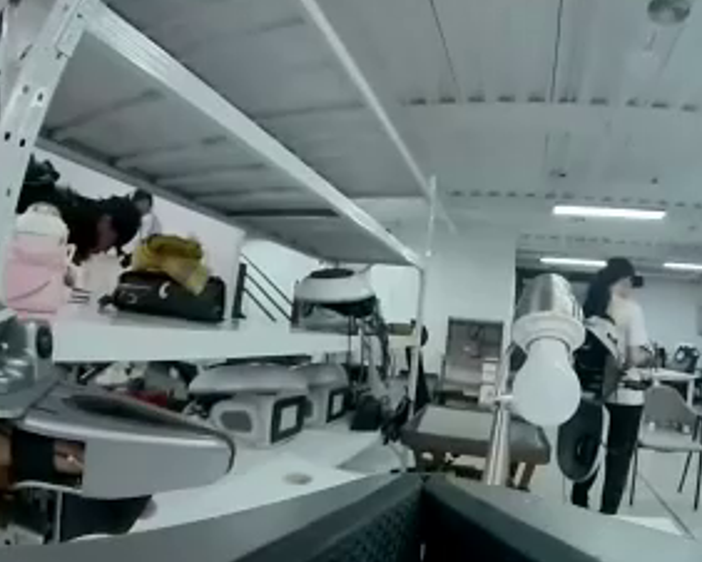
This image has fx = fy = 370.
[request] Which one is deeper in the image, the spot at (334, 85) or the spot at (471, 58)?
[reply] spot at (471, 58)
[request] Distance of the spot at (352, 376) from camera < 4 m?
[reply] Yes.
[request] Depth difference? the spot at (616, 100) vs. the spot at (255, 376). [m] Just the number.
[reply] 0.94
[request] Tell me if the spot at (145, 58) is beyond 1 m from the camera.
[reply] No.
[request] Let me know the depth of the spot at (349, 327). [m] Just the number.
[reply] 1.32
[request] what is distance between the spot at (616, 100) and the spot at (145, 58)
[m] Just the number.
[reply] 2.96
